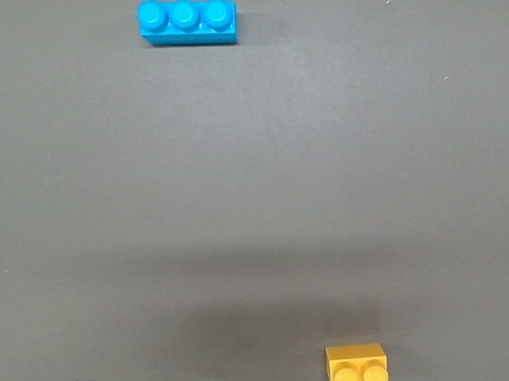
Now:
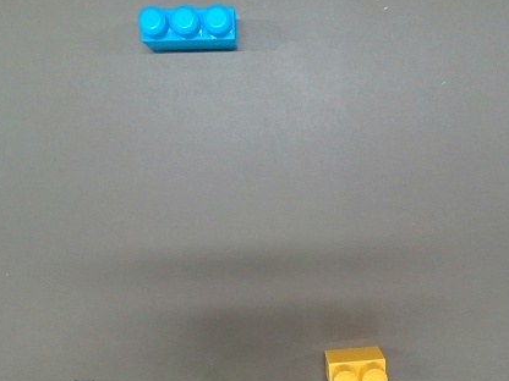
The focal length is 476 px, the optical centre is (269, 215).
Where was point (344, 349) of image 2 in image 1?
[345, 346]
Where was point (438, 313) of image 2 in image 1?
[440, 310]
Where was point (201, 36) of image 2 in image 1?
[201, 29]
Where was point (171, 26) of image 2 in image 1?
[171, 19]
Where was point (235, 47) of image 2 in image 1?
[235, 41]
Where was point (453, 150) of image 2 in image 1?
[455, 146]
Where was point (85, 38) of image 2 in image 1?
[83, 32]
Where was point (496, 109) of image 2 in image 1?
[499, 104]
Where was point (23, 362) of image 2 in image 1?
[22, 358]
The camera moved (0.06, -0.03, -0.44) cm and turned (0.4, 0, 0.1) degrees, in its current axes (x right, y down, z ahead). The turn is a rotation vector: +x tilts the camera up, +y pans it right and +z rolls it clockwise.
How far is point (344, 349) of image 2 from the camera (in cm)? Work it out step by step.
Same point in image 1: (345, 346)
Lens distortion: small
Without the rotation = (345, 346) rotated by (-0.4, 0, -0.1) degrees = (345, 349)
Parallax in x = 345 - 344 = 1 px, too small to triangulate
Estimated depth ≈ 54.7 cm
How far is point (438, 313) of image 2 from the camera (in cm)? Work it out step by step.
Same point in image 1: (440, 310)
Lens distortion: small
Without the rotation = (440, 310) rotated by (-0.4, 0, -0.1) degrees = (440, 313)
Parallax in x = 440 - 438 = 2 px, too small to triangulate
Estimated depth ≈ 54.5 cm
